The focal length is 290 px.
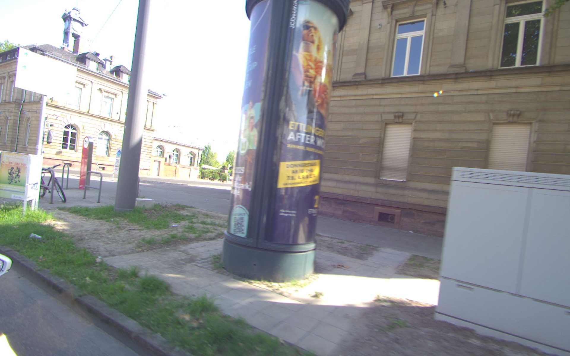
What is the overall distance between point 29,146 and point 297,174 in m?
36.3

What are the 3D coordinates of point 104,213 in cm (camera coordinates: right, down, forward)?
(-441, 64, 712)

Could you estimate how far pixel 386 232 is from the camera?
9.53m

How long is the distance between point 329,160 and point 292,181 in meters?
8.35

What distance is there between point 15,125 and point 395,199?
38.8 metres

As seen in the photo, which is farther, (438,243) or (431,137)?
(431,137)

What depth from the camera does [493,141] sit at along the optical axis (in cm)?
972

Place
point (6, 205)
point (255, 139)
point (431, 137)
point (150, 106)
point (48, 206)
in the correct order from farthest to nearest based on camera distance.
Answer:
point (150, 106)
point (431, 137)
point (48, 206)
point (6, 205)
point (255, 139)

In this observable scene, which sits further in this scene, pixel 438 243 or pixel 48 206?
pixel 438 243

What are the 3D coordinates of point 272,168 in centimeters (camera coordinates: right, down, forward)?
(-20, -24, 412)

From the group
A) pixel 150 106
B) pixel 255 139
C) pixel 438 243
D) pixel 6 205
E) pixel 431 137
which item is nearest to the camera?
pixel 255 139

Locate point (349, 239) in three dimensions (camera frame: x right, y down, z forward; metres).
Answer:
(1.62, 1.31, 7.47)

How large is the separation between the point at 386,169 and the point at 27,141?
36780mm

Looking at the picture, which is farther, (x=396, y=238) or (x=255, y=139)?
(x=396, y=238)

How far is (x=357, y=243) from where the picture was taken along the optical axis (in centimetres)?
718

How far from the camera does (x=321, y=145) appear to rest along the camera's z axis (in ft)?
14.6

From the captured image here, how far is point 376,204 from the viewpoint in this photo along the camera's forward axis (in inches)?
443

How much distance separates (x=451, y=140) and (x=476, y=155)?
893 millimetres

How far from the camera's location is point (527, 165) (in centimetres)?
919

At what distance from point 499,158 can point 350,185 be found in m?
5.02

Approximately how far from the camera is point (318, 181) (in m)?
4.52

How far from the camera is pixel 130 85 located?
23.7ft

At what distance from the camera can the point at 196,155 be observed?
171 feet
